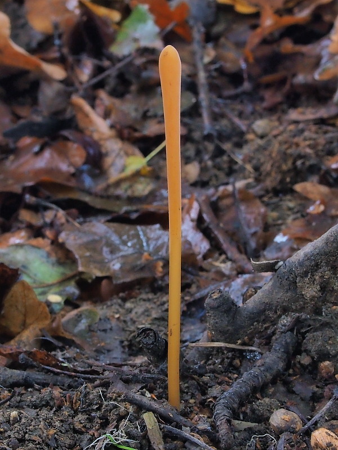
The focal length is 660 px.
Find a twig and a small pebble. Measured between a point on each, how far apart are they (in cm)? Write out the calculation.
Twig: at (202, 76), depth ≈ 35.2 cm
Small pebble: at (285, 421), depth ≈ 18.7 cm
Difference in the image plane ≈ 13.6 cm
Depth difference = 35.2 - 18.7 = 16.5 cm
Distance = √(difference in the image plane² + depth difference²) = √(13.6² + 16.5²) = 21.4 cm
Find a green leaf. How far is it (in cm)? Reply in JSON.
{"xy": [137, 32], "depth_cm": 35.8}
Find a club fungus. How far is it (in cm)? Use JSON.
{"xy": [176, 208], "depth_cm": 18.0}
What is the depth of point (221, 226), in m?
0.28
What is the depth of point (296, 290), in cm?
19.8
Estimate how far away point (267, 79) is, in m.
0.36
